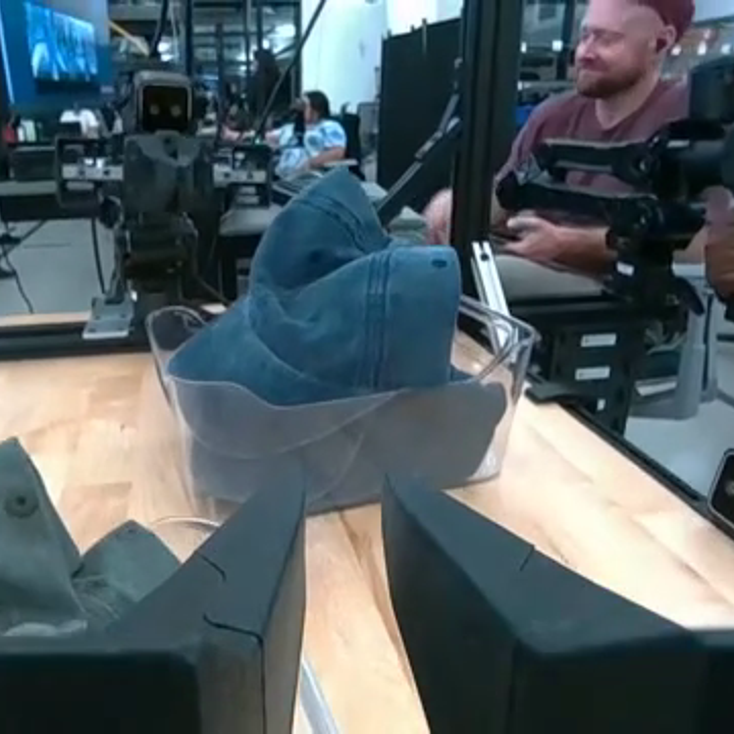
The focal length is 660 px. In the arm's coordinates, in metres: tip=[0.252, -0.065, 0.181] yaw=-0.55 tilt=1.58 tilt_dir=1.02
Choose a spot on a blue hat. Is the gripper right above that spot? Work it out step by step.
Blue hat: at (329, 400)
Where the gripper would land: below the picture
Offset right in the picture ≈ 0.026 m
Offset up in the picture ≈ 0.301 m
Picture right, in the arm's axes = (cos(yaw), sin(yaw)) = (cos(-0.55), sin(-0.55)) = (0.853, -0.523)
Picture up, in the arm's axes = (-sin(yaw), cos(yaw)) = (0.523, 0.853)
Move = offset right * picture right + offset up * picture up = 0.026 * (0.853, -0.523) + 0.301 * (0.523, 0.853) = (0.180, 0.243) m
New position = tip + move = (0.252, -0.065) + (0.180, 0.243) = (0.432, 0.178) m
Distance to move = sqrt(0.180^2 + 0.243^2) = 0.302 m
Lined up (within 0.02 m)? 0.302 >= 0.02, so no
